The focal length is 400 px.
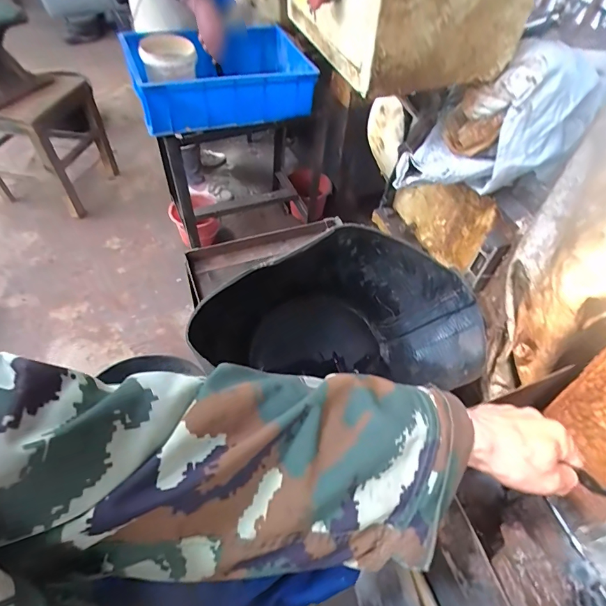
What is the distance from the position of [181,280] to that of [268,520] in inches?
61.77

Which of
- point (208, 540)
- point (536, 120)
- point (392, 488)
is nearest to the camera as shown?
point (208, 540)

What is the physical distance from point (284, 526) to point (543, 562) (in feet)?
0.88

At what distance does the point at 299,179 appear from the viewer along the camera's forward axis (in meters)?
1.68

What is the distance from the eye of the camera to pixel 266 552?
267 millimetres

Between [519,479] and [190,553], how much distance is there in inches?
9.95

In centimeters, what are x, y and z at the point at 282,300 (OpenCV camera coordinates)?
(-4.1, -0.4, 78.5)

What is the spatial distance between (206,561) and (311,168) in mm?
1503

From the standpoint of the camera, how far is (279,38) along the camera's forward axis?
1.29 m

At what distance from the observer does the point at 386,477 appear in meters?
0.28

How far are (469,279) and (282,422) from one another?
522mm

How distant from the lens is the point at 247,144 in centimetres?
234.2

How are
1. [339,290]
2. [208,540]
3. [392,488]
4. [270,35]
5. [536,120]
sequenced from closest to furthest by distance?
[208,540]
[392,488]
[536,120]
[339,290]
[270,35]

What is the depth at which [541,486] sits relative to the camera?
0.32 meters

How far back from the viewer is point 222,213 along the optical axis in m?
1.72

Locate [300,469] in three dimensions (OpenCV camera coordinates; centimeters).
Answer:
(-0.1, 11.0, 26.2)

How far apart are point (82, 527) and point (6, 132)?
2.27 meters

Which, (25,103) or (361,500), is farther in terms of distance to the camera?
(25,103)

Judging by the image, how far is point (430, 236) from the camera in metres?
0.78

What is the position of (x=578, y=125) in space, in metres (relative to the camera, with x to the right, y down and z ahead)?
(0.368, -0.237, 0.529)

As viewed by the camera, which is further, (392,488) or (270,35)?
(270,35)

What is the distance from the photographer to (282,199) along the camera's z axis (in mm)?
1782
